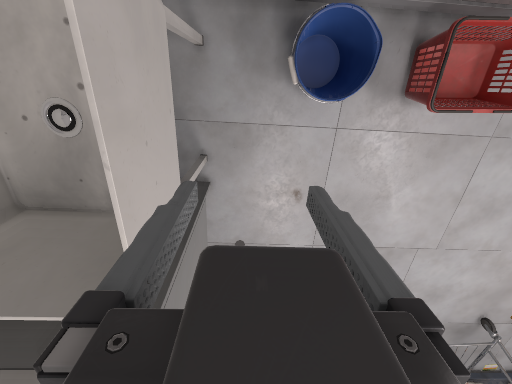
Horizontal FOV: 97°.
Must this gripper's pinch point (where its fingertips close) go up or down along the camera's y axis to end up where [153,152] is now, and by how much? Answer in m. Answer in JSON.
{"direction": "up", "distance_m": 0.074}

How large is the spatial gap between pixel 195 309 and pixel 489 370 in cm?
337.3

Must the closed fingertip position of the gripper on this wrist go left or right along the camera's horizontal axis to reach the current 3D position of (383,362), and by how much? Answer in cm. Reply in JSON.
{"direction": "right", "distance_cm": 1.9}

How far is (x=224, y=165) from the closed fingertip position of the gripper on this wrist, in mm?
1025

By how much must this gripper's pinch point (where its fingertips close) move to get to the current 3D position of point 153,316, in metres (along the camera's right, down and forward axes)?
(-0.024, 0.030, -0.112)

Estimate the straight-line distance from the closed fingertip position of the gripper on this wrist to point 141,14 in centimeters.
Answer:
38.0

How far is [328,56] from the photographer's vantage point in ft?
3.193

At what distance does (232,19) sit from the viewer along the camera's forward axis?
91.2 cm

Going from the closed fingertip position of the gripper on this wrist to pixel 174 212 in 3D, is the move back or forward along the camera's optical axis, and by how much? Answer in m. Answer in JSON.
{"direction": "back", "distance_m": 0.046}

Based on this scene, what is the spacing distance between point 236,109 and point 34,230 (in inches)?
32.55

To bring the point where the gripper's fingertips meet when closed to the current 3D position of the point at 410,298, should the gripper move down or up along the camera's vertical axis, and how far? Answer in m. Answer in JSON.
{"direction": "down", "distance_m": 0.035}

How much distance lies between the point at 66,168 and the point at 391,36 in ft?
4.153

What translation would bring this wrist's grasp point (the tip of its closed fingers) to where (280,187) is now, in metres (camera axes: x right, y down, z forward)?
(0.135, -0.026, 1.065)

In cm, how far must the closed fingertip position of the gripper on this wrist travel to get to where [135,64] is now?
30.9

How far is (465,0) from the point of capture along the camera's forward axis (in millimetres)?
828

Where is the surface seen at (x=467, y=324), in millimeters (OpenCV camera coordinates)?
(1661, 1041, 1785)

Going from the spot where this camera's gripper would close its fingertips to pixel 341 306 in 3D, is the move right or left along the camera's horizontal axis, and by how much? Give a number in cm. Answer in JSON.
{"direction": "right", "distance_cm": 1.6}

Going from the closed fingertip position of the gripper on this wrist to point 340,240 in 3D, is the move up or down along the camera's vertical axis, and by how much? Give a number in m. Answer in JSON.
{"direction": "down", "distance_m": 0.022}

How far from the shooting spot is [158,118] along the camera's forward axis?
44.4cm

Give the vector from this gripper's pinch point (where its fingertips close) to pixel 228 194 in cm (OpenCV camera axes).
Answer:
(-14.8, 1.2, 107.4)
